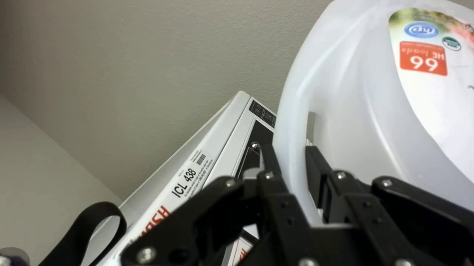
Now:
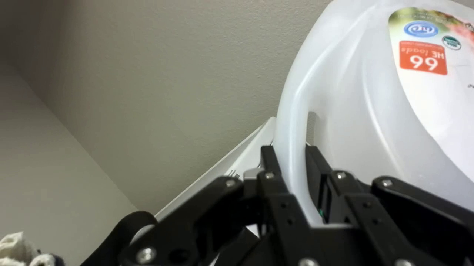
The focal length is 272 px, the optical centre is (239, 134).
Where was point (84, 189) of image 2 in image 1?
[52, 176]
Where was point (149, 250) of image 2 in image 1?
on the gripper
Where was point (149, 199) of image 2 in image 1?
[123, 181]
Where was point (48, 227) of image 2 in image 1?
[16, 218]
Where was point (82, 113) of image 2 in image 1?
[38, 96]
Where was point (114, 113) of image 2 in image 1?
[74, 95]
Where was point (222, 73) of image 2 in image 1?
[186, 47]
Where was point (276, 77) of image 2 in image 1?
[242, 49]
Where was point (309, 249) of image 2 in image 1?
on the gripper
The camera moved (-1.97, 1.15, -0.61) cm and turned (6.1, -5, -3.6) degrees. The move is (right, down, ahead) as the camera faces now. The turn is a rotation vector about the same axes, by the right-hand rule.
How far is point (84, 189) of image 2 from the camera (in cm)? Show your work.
In image 1: (52, 176)
Lens distortion: small
Without the rotation = (52, 176) rotated by (-6.1, 5, 3.6) degrees = (79, 192)
Disparity in x = 79 − 84 = -5 px, too small to triangulate
Depth by eye ≈ 114.6 cm
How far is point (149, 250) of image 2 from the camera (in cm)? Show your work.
In image 1: it moves with the camera, so can't triangulate
Depth by eye ≈ 8.3 cm
